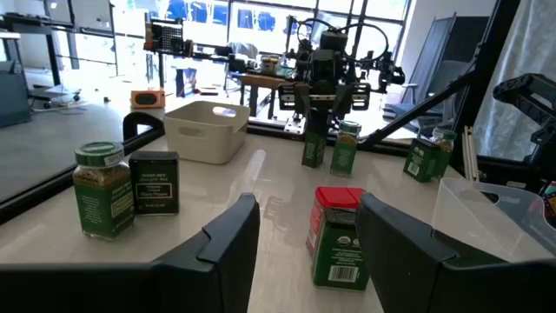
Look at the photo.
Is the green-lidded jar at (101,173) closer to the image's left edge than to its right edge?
yes
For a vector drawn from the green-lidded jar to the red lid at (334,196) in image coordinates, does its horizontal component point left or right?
right
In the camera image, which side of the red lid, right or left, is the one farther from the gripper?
right
